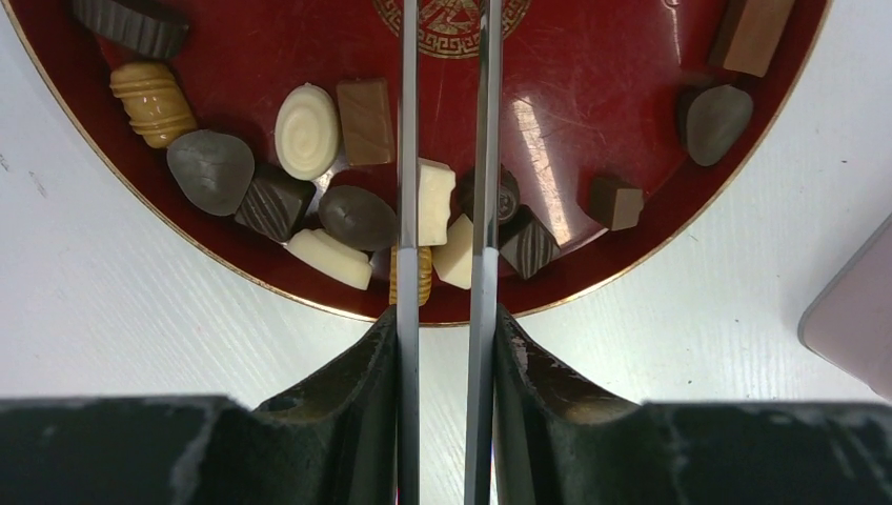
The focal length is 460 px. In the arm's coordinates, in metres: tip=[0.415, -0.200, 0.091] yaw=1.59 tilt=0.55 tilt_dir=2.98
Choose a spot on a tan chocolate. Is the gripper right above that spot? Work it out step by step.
Tan chocolate: at (146, 89)
Spot straight below the gripper: (433, 253)
Offset right in the image ≈ -0.106 m
Offset up in the image ≈ 0.070 m
Image right, in the arm's axes = (cos(yaw), sin(yaw)) = (cos(1.59), sin(1.59)) = (-0.019, 1.000)
Image up, in the arm's axes = (-sin(yaw), cos(yaw)) = (-1.000, -0.019)
Move = offset right · image right + offset up · image up = -0.106 · (-0.019, 1.000) + 0.070 · (-1.000, -0.019) = (-0.068, -0.107) m
New position = tip + move = (0.415, -0.200) + (-0.068, -0.107) = (0.347, -0.307) m
Length of the move = √((-0.068)² + (-0.107)²) = 0.127 m
Lined up (within 0.02 m)? 0.127 ≥ 0.02, so no
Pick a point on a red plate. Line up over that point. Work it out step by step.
Red plate: at (602, 57)
Spot straight below the gripper: (433, 253)
Offset right in the image ≈ 0.077 m
Offset up in the image ≈ 0.083 m
Image right, in the arm's axes = (cos(yaw), sin(yaw)) = (cos(1.59), sin(1.59)) = (-0.019, 1.000)
Image up, in the arm's axes = (-sin(yaw), cos(yaw)) = (-1.000, -0.019)
Move = offset right · image right + offset up · image up = 0.077 · (-0.019, 1.000) + 0.083 · (-1.000, -0.019) = (-0.084, 0.075) m
New position = tip + move = (0.415, -0.200) + (-0.084, 0.075) = (0.331, -0.125) m
Length of the move = √((-0.084)² + 0.075²) = 0.113 m
Lined up already (within 0.02 m)? 0.113 ≥ 0.02, so no
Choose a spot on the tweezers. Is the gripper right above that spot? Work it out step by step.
Tweezers: at (484, 281)
Spot straight below the gripper: (433, 253)
Offset right in the image ≈ 0.005 m
Offset up in the image ≈ 0.024 m (as if seen from straight overhead; perspective puts the point's pixel below the landing spot)
Image right, in the arm's axes = (cos(yaw), sin(yaw)) = (cos(1.59), sin(1.59)) = (-0.019, 1.000)
Image up, in the arm's axes = (-sin(yaw), cos(yaw)) = (-1.000, -0.019)
Move = offset right · image right + offset up · image up = 0.005 · (-0.019, 1.000) + 0.024 · (-1.000, -0.019) = (-0.024, 0.005) m
New position = tip + move = (0.415, -0.200) + (-0.024, 0.005) = (0.391, -0.195) m
Length of the move = √((-0.024)² + 0.005²) = 0.025 m
Lined up (within 0.02 m)? 0.025 ≥ 0.02, so no
